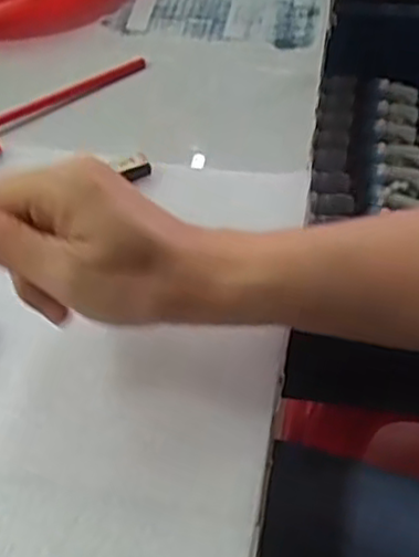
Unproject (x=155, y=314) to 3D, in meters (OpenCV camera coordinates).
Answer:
(-0.022, 0.014, 0.306)

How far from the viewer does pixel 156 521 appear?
1.059 feet

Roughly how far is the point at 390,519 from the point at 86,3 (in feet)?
1.412

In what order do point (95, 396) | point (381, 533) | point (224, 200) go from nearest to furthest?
1. point (95, 396)
2. point (224, 200)
3. point (381, 533)

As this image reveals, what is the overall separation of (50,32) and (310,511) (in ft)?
1.287

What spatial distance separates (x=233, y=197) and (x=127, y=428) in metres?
0.165

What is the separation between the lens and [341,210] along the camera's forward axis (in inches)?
28.87

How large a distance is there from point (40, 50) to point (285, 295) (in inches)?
12.99

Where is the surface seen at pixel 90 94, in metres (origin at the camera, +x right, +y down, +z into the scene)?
(-0.078, -0.119, 0.493)

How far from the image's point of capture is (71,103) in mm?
488

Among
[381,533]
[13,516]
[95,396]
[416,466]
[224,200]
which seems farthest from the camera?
[416,466]

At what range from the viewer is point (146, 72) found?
0.508m

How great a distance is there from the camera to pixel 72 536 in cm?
32.0

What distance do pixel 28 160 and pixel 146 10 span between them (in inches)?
6.50

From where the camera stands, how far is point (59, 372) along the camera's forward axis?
1.205 ft

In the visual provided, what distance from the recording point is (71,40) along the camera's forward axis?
0.553m

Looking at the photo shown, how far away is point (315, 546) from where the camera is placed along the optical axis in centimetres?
52.8

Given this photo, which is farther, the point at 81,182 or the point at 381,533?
the point at 381,533

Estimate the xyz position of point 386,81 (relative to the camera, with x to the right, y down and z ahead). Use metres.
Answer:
(0.189, -0.213, 0.841)

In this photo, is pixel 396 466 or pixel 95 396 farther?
pixel 396 466

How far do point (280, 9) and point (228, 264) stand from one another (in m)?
0.309

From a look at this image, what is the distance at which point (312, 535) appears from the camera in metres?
0.531

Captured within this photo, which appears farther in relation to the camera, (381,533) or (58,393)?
(381,533)
